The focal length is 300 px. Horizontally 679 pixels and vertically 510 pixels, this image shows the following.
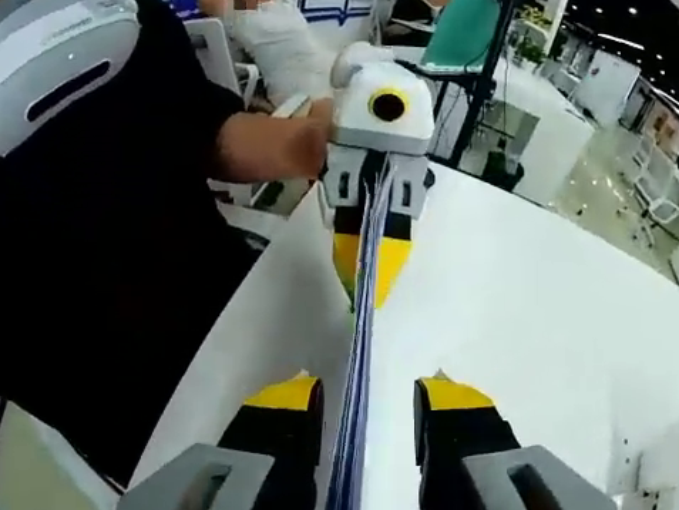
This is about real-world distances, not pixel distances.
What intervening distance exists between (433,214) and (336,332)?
260 mm

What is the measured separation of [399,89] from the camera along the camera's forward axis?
175 millimetres

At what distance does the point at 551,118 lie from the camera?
4.473 ft

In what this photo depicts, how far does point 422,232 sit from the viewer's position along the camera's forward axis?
43.6 cm

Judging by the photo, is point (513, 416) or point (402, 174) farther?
point (513, 416)

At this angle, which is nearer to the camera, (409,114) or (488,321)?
(409,114)

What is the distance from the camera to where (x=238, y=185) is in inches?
30.99

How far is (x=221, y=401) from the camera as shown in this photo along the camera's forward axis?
0.850 ft

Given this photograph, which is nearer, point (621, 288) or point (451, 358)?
point (451, 358)

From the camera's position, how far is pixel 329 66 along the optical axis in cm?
121.0

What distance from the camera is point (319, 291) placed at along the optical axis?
35.5 cm

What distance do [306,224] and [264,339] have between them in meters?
0.179

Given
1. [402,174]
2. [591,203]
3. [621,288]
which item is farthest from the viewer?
[591,203]

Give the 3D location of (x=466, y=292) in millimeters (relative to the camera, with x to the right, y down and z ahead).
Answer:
(169, 52, 375)

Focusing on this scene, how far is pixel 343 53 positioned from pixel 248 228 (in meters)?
0.379

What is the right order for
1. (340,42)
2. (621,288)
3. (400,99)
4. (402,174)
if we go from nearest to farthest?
(400,99), (402,174), (621,288), (340,42)

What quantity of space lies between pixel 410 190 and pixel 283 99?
3.981 feet

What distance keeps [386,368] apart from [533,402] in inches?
7.62

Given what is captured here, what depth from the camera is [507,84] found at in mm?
1413

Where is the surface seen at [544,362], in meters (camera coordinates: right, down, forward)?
(0.267, 0.147, 0.311)

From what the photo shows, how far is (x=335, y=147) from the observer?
0.225 meters

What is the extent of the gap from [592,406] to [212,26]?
35.46 inches

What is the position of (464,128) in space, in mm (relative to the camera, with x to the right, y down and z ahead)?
(369, -378, 783)
